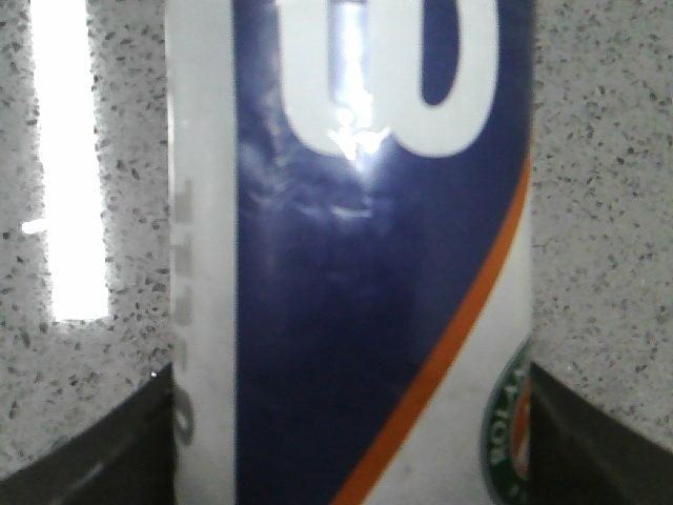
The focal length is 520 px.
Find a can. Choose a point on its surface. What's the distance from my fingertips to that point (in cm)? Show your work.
Where the fingertips would meet: pixel (346, 382), depth ~ 11.7 cm
Can: pixel (348, 264), depth ~ 7.4 cm
Ahead = object depth - fingertip depth = 7.4 - 11.7 = -4.3 cm
Right of the fingertips ~ -0.1 cm
Down from the fingertips ~ -2.8 cm
Straight-line distance = sqrt(ahead**2 + right**2 + down**2) = sqrt((-4.3)**2 + (-0.1)**2 + (-2.8)**2) = 5.1 cm
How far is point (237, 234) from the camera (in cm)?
7.5
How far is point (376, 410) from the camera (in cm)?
7.3
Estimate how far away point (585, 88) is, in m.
0.175
